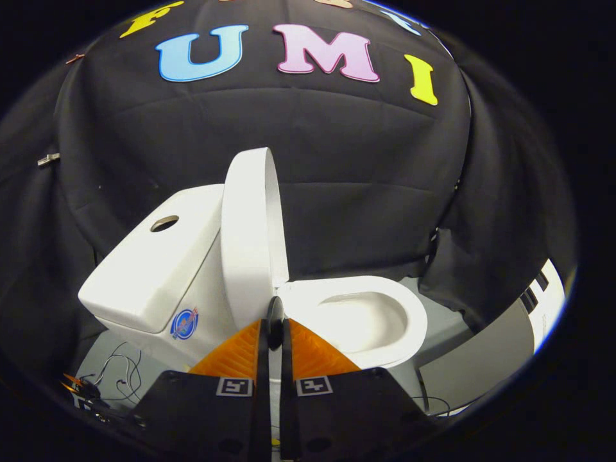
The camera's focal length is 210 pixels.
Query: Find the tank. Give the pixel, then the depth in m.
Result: column 151, row 260, 0.177 m
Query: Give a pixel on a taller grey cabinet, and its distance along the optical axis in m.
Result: I'd need a view that shows the taller grey cabinet, and this one doesn't.
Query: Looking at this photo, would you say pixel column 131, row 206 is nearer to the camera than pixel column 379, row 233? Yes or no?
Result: Yes.
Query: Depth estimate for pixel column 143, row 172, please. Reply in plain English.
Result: I'd say 0.526 m.
